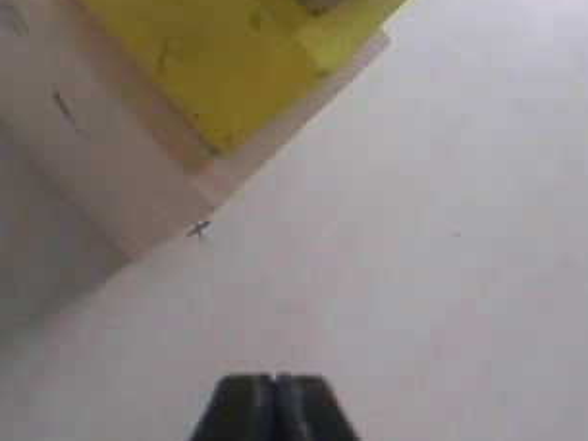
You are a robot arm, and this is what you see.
Prompt: Judge whether pixel 240,51 lies more than 9 cm away from the camera.
Response: yes

Prompt: What's the distance from my viewpoint to pixel 575,145?
Response: That's 40.2 cm.

Prompt: How far does pixel 78,104 lie from the point of view of this shot?
Response: Close to 24.8 cm.

